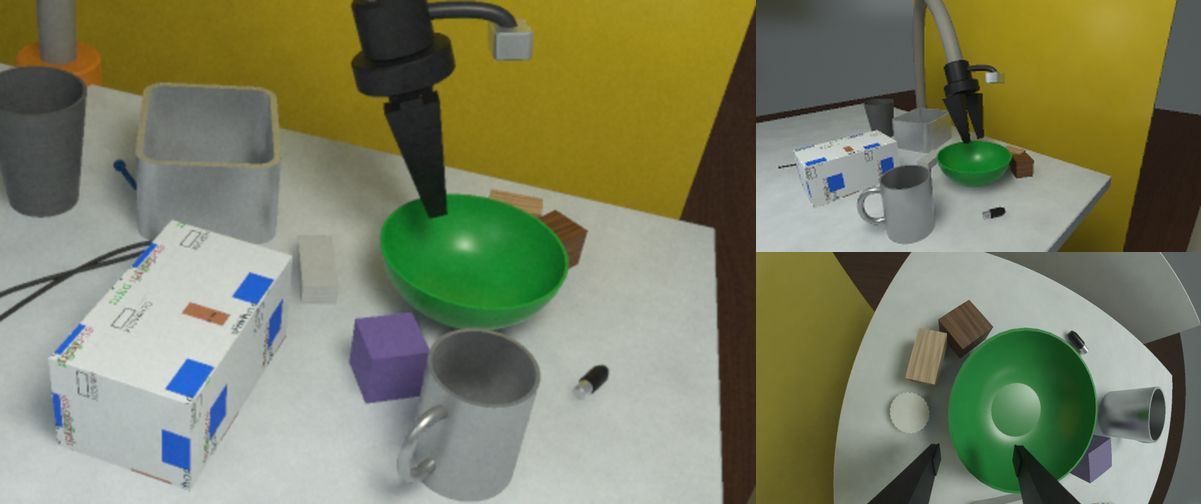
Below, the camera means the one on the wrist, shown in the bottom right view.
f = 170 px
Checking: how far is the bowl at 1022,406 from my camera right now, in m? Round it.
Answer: 0.20 m
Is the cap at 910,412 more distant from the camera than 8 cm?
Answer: Yep
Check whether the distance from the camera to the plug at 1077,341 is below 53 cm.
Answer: Yep
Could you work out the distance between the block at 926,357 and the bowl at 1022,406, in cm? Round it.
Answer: 12 cm
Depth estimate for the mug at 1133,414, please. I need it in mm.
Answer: 160 mm
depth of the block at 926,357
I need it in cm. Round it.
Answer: 16 cm
